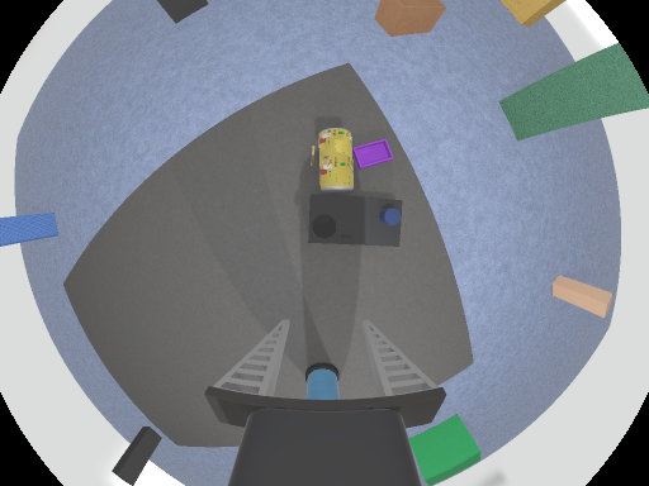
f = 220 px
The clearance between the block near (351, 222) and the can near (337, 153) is 10 mm.
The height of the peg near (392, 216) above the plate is 35 mm.
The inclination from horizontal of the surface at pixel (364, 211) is 0 deg.
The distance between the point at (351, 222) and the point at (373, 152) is 173 mm.
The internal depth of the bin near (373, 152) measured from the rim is 16 mm.
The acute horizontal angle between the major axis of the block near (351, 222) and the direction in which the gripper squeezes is 3 deg.
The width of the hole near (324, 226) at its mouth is 45 mm.
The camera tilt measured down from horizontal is 82 deg.
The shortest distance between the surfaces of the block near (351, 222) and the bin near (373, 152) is 64 mm.
